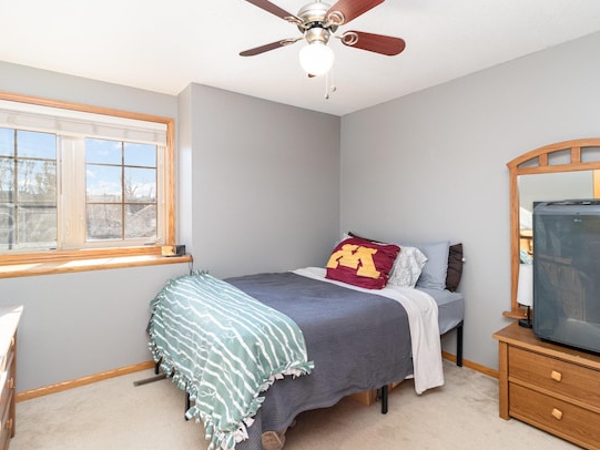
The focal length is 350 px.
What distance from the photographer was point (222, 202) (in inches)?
128

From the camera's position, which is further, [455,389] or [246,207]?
[246,207]

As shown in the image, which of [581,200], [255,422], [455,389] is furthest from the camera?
[455,389]

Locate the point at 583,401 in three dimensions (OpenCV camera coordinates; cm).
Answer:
(155, 97, 192)

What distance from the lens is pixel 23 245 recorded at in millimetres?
2768

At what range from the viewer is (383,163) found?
366 cm

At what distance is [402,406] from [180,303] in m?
1.68

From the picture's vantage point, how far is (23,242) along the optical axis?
2770 mm

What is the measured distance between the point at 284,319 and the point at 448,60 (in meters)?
2.26

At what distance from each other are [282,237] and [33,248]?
7.11 feet

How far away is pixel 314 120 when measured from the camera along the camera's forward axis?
12.8 feet

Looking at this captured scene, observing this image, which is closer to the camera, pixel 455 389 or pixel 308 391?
pixel 308 391

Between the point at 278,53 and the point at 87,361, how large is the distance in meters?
2.77

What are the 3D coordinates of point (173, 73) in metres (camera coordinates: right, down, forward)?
(-1.05, -1.25, 2.85)

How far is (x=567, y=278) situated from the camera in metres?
2.07

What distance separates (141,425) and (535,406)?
2422 mm

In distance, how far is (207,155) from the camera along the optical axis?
3152 mm

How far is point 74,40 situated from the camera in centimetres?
229

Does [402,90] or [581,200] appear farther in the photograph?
[402,90]

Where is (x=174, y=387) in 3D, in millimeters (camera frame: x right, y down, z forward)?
(-963, 1246, 2651)

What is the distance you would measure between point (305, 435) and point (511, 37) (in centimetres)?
285

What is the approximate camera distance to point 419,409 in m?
2.36

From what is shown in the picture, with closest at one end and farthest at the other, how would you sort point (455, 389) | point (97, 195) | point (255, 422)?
point (255, 422), point (455, 389), point (97, 195)
